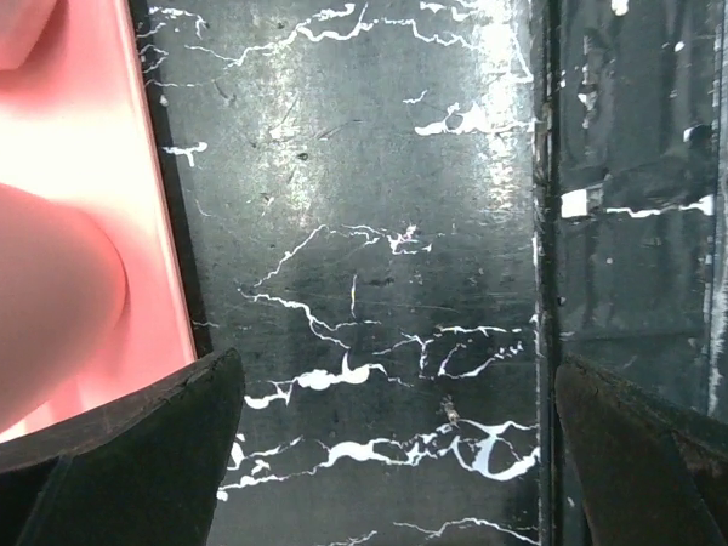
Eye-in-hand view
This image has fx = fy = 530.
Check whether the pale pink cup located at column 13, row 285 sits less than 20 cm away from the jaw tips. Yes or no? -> Yes
